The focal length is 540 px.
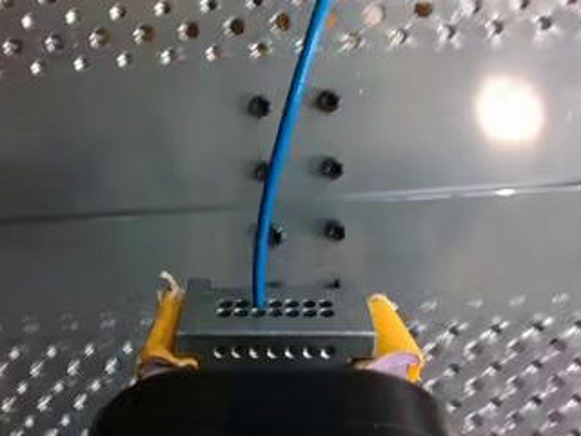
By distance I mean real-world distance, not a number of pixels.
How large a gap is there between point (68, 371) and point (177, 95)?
0.153 m

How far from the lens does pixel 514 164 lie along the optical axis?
251mm

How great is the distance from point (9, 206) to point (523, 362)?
26.1 cm

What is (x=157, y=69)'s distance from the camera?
24.4 centimetres

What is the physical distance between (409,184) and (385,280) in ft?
0.156

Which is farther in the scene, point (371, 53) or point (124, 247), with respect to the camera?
point (124, 247)

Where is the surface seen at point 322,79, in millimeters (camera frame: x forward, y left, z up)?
(244, -14, 61)

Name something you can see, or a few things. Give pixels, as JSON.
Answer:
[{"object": "connector", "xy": [275, 331]}]

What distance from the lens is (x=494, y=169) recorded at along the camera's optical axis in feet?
0.826

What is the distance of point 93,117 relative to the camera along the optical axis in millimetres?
249

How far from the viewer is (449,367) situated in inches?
10.78

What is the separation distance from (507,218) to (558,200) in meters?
0.023

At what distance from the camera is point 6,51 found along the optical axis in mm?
244

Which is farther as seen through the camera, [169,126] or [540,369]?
[540,369]

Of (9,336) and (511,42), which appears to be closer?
(511,42)

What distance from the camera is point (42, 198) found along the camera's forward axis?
25.8 centimetres

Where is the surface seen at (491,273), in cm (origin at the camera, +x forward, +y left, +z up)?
(26.2, -9.5, -2.6)

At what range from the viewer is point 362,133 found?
249mm
